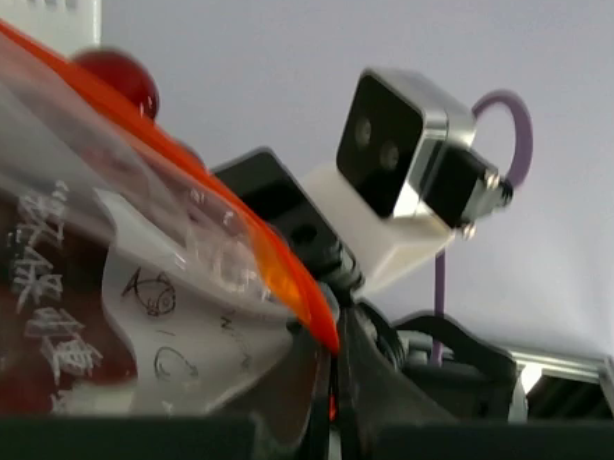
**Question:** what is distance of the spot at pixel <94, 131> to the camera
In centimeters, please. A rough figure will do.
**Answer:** 14 cm

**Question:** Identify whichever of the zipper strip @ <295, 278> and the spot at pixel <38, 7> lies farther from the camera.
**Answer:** The spot at pixel <38, 7>

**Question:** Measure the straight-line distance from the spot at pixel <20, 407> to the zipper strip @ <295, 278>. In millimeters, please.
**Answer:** 71 mm

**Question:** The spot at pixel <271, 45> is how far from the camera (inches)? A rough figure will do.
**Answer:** 25 in

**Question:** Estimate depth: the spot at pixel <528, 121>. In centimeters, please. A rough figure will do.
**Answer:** 66 cm

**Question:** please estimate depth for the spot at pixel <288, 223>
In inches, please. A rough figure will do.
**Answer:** 7 in

